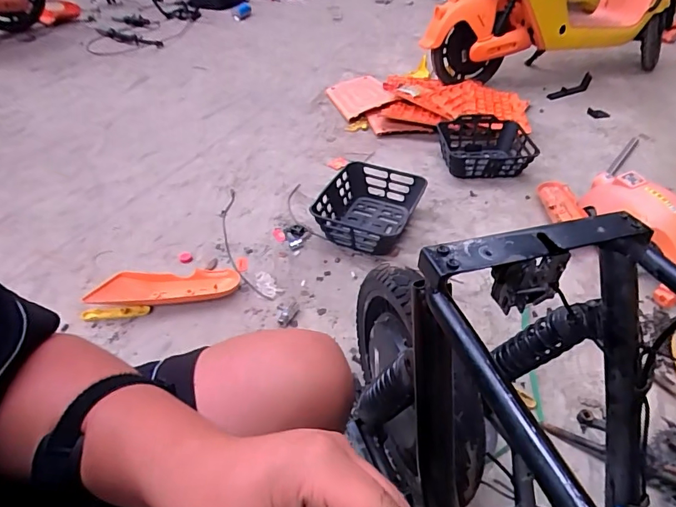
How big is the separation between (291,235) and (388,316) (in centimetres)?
68.9

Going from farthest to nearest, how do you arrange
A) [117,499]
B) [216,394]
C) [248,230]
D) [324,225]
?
[248,230] → [324,225] → [216,394] → [117,499]

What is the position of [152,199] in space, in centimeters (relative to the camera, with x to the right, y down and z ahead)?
(-60.5, -17.6, 149.8)

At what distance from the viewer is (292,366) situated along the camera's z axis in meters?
0.390

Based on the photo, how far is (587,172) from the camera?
1735 millimetres

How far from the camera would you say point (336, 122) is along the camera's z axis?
1983 millimetres

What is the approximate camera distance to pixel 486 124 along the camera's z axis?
5.937 ft

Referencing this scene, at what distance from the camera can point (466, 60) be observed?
7.427 feet

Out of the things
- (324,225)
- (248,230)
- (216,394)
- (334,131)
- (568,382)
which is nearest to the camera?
(216,394)

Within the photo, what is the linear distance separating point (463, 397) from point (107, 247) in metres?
1.180

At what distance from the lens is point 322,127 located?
195.9cm

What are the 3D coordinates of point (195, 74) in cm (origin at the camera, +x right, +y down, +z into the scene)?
(-75.0, -95.1, 240.5)

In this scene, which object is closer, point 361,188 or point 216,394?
point 216,394

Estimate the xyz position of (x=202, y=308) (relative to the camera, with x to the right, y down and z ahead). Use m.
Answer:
(-0.353, 0.143, 1.187)

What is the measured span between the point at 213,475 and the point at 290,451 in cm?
4.1

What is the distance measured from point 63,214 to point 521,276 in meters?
1.460

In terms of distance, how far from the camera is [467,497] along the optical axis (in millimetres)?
592

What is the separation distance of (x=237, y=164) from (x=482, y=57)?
1403 millimetres

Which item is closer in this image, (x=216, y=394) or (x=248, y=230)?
(x=216, y=394)

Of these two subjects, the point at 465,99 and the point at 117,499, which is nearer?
the point at 117,499

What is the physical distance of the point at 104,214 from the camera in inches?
56.84

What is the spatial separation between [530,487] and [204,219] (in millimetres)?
1210

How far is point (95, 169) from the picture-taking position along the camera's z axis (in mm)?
1667
